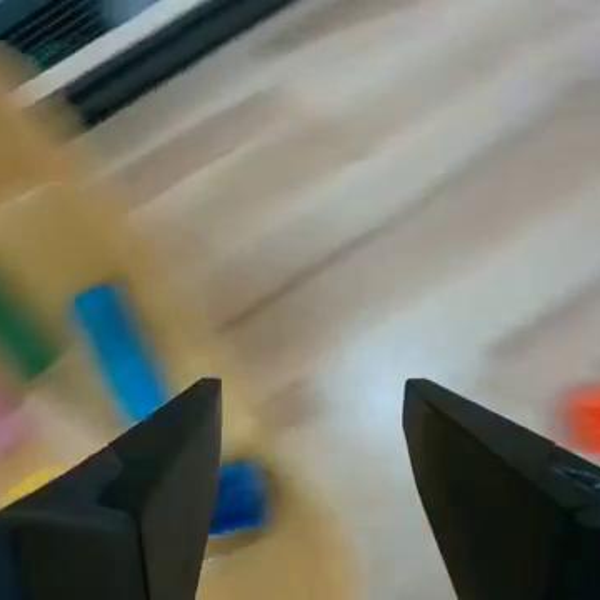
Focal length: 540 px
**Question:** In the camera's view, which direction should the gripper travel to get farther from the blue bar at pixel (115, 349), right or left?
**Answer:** Right.

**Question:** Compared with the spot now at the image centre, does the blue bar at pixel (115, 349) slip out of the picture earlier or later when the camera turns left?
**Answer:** Later.

